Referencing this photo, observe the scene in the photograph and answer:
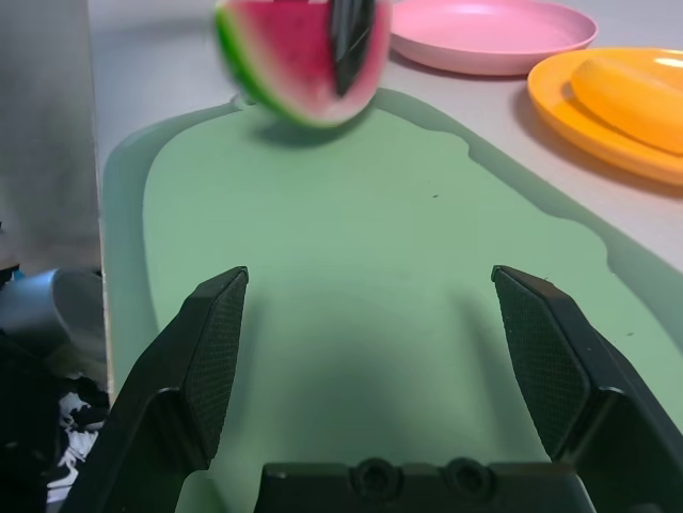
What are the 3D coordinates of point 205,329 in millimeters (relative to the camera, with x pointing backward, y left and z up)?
(-93, 29, -16)

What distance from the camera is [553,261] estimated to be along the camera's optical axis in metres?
0.192

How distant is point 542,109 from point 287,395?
23.5 centimetres

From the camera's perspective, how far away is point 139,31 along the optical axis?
0.424 meters

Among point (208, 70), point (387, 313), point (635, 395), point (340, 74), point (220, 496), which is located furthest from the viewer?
point (208, 70)

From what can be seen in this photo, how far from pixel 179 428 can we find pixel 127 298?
112 millimetres

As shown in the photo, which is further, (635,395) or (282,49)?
(282,49)

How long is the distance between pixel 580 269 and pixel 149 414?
0.184 meters

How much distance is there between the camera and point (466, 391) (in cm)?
14.9

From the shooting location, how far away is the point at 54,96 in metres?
0.791

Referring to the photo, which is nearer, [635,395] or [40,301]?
[635,395]

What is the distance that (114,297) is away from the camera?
0.577 ft

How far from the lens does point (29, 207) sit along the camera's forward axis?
0.915 metres

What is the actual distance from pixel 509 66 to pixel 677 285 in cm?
22.0

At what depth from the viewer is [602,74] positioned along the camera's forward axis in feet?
0.874

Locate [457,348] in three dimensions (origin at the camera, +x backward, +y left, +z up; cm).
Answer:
(-16.1, -4.7, -3.6)

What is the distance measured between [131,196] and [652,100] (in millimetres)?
303

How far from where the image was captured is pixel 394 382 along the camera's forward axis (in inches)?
6.00

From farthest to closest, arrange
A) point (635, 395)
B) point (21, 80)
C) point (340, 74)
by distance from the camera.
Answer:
point (21, 80) → point (340, 74) → point (635, 395)

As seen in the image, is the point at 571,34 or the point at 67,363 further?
the point at 571,34

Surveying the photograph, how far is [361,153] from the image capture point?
0.259 metres

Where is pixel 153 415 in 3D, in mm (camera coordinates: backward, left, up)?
(-76, 33, -29)

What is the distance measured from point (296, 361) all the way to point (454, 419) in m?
0.060
